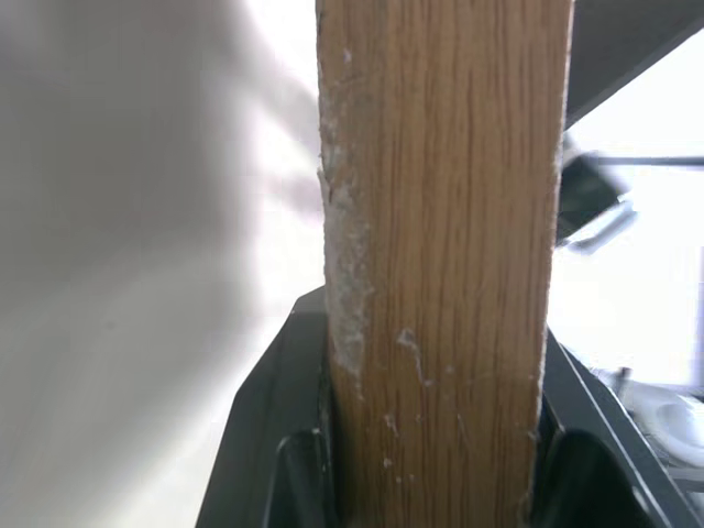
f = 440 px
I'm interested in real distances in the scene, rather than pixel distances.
How far off is the spot at pixel (81, 391) from the spot at pixel (355, 248)? Reply in plain English. -> Measured point to point, the spot at pixel (355, 248) and the spot at pixel (81, 391) are 3.0 inches apart.
Of the two, the spot at pixel (374, 398) and the spot at pixel (81, 391), which one is farther back? Reply in plain English. -> Between the spot at pixel (374, 398) and the spot at pixel (81, 391), the more distant from the lens is the spot at pixel (81, 391).
What's the depth of the spot at pixel (349, 330) in this frame? Reply in plain English. -> The image puts the spot at pixel (349, 330) at a depth of 2.4 inches.
Report the depth value at the spot at pixel (355, 248). Reply in plain English. -> The image puts the spot at pixel (355, 248) at a depth of 2.4 inches.
Let me know the depth of the spot at pixel (219, 296). Reply in plain English. -> The spot at pixel (219, 296) is at a depth of 5.6 inches.
Relative to the camera, is the spot at pixel (234, 169) farther off than the spot at pixel (287, 406)? Return a boolean. -> True
